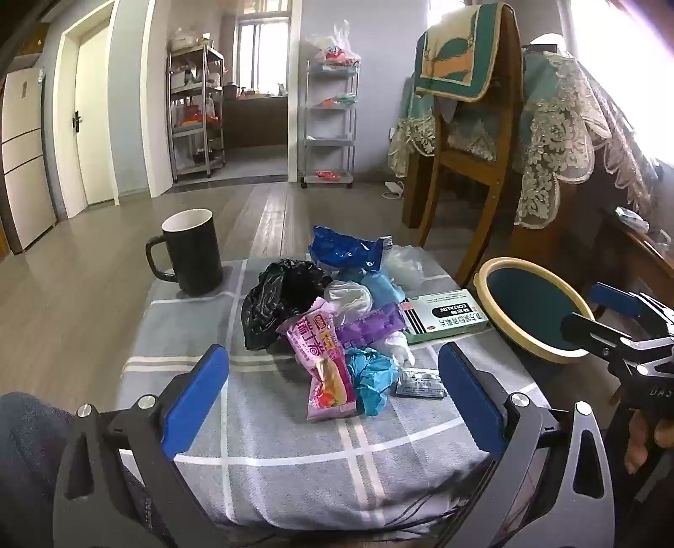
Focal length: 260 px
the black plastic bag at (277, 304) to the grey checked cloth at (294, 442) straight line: 133 mm
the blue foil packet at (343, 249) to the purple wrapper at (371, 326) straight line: 88 mm
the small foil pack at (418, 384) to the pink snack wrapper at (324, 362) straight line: 102 mm
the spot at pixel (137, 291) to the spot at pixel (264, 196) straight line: 973 mm
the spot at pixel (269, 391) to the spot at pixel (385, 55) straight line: 1977 mm
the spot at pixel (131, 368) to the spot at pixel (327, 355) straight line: 252 mm
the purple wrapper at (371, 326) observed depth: 275 mm
